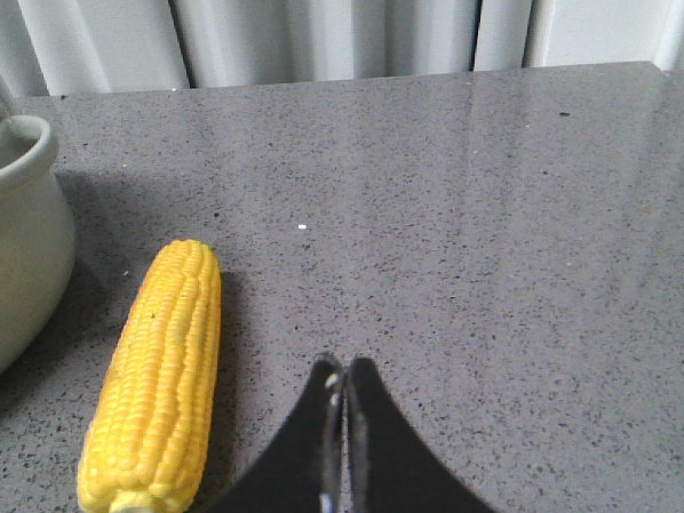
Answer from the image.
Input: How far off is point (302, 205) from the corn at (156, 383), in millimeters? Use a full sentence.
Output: Point (302, 205) lies at a distance from the corn at (156, 383) of about 207 millimeters.
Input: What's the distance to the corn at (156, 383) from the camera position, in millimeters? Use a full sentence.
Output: In camera coordinates, the corn at (156, 383) has a depth of 240 millimeters.
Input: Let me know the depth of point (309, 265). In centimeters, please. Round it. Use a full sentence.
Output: The camera is separated from point (309, 265) by 37 centimeters.
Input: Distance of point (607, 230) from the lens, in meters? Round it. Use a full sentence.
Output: In this image, the depth of point (607, 230) is roughly 0.38 meters.
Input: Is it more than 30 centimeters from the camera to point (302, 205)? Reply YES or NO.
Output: YES
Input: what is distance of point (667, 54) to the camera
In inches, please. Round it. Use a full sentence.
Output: The distance between the lens and point (667, 54) is 22 inches.
